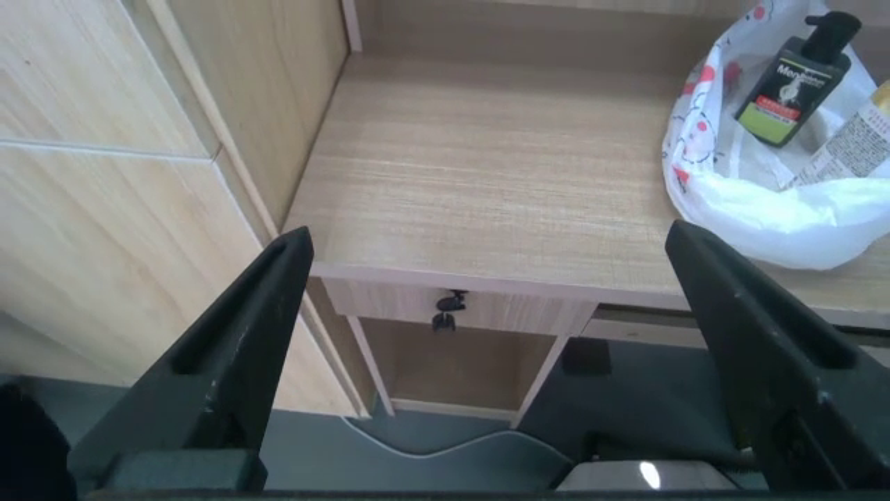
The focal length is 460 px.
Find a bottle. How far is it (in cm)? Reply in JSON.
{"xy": [808, 68], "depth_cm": 44.4}
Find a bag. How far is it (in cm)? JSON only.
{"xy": [804, 227], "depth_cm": 37.7}
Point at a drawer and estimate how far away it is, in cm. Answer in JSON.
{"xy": [369, 299], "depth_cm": 50.4}
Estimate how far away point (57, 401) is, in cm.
108.5
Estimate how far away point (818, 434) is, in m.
0.08
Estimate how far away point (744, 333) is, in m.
0.10
